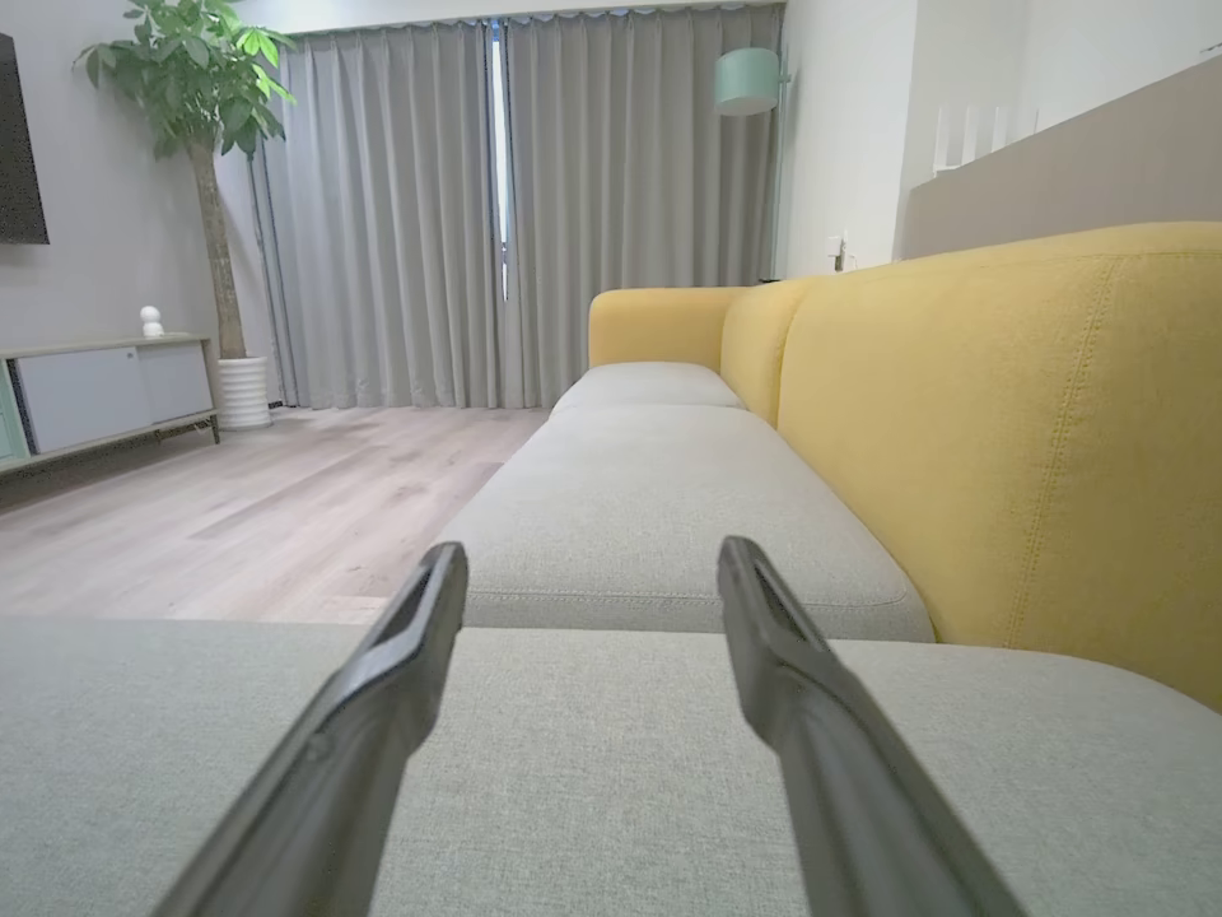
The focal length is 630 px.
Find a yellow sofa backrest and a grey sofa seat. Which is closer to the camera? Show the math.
Yellow sofa backrest: at (1088, 409), depth ≈ 49.6 cm
Grey sofa seat: at (591, 530), depth ≈ 71.9 cm
Depths: 49.6 < 71.9
Answer: yellow sofa backrest
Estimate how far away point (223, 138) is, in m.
2.806
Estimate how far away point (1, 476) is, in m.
2.305
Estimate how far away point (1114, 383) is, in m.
0.484
